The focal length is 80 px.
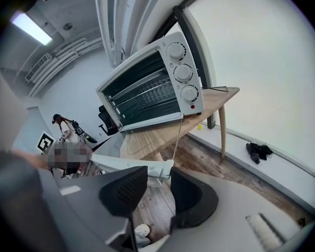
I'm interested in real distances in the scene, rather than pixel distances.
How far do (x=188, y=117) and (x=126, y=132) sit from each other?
32.0 centimetres

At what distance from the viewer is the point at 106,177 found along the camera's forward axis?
0.202 ft

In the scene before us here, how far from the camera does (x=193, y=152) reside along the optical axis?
3.077ft

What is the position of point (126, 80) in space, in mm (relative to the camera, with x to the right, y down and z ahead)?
(-129, -190, 299)

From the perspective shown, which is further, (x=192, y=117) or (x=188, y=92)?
(x=192, y=117)

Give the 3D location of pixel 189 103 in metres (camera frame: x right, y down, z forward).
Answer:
(0.099, -0.072, 0.235)

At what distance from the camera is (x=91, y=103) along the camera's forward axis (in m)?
1.874

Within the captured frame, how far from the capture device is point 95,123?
208.4 centimetres

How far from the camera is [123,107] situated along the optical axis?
416 mm

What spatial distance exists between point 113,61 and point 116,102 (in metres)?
2.188

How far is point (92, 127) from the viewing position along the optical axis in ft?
6.808

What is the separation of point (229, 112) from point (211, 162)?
63.2cm

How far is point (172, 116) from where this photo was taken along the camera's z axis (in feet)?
0.923

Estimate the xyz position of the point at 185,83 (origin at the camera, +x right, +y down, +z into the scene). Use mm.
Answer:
(79, -123, 204)

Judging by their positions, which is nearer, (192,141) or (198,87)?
(198,87)

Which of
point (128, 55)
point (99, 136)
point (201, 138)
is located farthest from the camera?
point (99, 136)

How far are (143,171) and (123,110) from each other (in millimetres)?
394

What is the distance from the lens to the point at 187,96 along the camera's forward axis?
0.215 metres

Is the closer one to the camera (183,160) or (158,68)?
(158,68)

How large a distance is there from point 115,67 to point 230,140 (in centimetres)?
299.2

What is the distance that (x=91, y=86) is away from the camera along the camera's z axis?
1736 millimetres

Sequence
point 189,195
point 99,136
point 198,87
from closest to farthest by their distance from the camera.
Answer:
1. point 189,195
2. point 198,87
3. point 99,136

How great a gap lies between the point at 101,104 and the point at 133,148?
2431 mm
